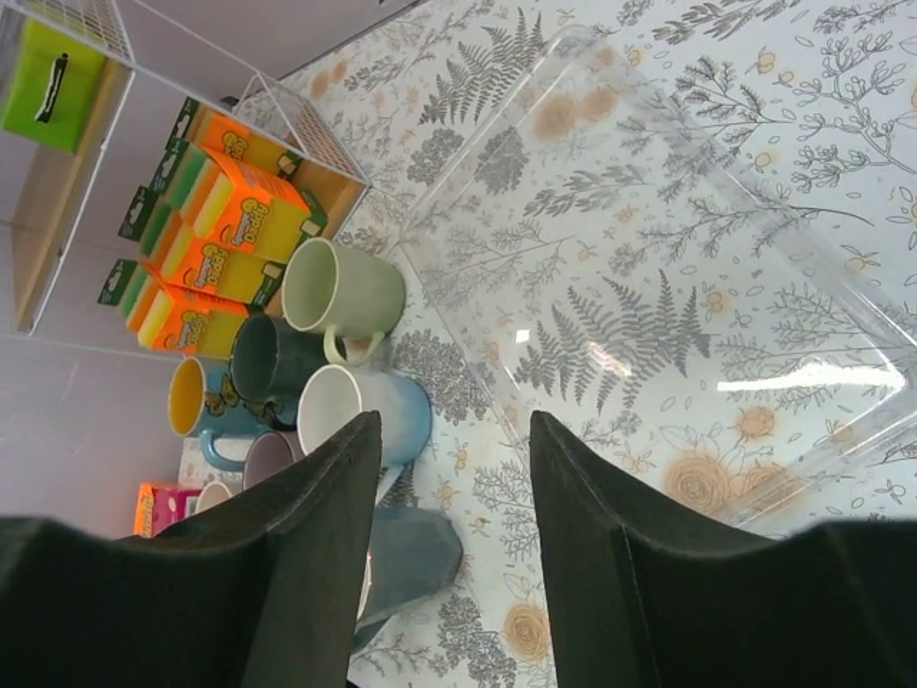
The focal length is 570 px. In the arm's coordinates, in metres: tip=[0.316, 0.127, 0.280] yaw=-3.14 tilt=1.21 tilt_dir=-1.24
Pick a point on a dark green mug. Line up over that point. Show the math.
Dark green mug: pixel (280, 359)
Going straight down, the gripper lands at: (735, 451)
Gap right in the picture ≈ -0.374 m
Gap up in the picture ≈ 0.092 m
Picture right, in the arm's axes = (cos(yaw), sin(yaw)) = (cos(-3.14), sin(-3.14)) = (-1.000, -0.002)
Picture up, in the arm's axes = (-sin(yaw), cos(yaw)) = (0.002, -1.000)
Move = gap right × picture right + gap up × picture up = -0.374 × (-1.000, -0.002) + 0.092 × (0.002, -1.000) = (0.374, -0.091) m
Goal = tip + move = (0.316, 0.127) + (0.374, -0.091) = (0.690, 0.036) m
Distance to move = √(0.374² + (-0.091)²) = 0.385 m
Already lined up (within 0.02 m)? 0.385 ≥ 0.02, so no
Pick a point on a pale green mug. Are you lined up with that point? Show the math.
Pale green mug: pixel (344, 294)
Going straight down, the gripper lands at: (735, 451)
Gap right in the picture ≈ -0.289 m
Gap up in the picture ≈ 0.140 m
Picture right, in the arm's axes = (cos(yaw), sin(yaw)) = (cos(-3.14), sin(-3.14)) = (-1.000, -0.002)
Picture up, in the arm's axes = (-sin(yaw), cos(yaw)) = (0.002, -1.000)
Move = gap right × picture right + gap up × picture up = -0.289 × (-1.000, -0.002) + 0.140 × (0.002, -1.000) = (0.289, -0.139) m
Goal = tip + move = (0.316, 0.127) + (0.289, -0.139) = (0.605, -0.012) m
Distance to move = √(0.289² + (-0.139)²) = 0.321 m
Lined up (within 0.02 m)? 0.321 ≥ 0.02, so no
